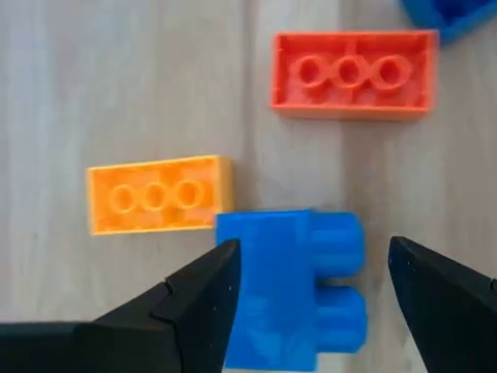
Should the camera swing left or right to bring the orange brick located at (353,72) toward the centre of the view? right
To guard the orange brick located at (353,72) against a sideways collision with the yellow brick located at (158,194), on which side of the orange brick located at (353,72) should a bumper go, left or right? left
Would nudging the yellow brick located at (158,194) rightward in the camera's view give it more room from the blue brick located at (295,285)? no
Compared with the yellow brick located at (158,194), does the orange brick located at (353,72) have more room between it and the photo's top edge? no
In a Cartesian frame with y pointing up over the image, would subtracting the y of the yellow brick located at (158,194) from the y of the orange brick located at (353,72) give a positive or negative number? positive
